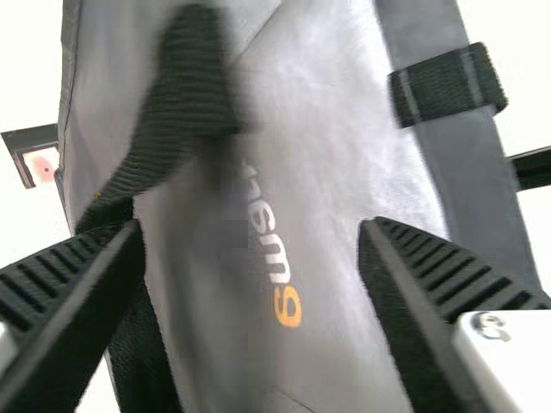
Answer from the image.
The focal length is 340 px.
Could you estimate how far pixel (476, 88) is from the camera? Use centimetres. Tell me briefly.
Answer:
Pixel (476, 88) is at a depth of 13 cm.
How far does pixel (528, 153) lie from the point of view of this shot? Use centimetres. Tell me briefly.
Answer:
From the lens, pixel (528, 153) is about 36 cm away.
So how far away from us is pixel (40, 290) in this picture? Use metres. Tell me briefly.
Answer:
The estimated depth of pixel (40, 290) from the camera is 0.08 m.
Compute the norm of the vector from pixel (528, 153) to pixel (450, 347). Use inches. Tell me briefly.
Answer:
The estimated distance from pixel (450, 347) to pixel (528, 153) is 15 in.
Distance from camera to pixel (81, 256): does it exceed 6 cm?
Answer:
Yes.
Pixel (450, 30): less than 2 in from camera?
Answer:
No.
